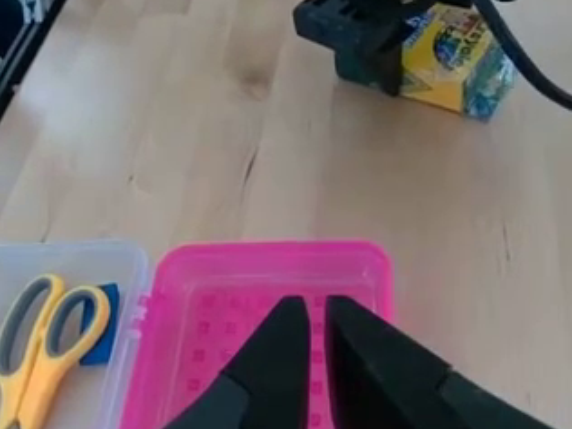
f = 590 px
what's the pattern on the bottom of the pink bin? rows of small squares
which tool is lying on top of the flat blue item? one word scissors
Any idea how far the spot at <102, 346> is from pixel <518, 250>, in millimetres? About 250 millimetres
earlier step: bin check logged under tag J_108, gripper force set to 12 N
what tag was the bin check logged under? J_108
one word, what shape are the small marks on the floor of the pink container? square
